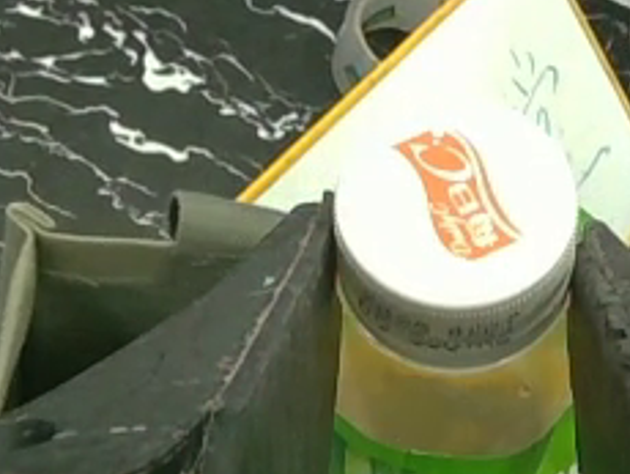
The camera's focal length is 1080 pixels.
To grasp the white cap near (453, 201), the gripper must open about 0.028 meters.
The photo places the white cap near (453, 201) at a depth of 0.131 meters.
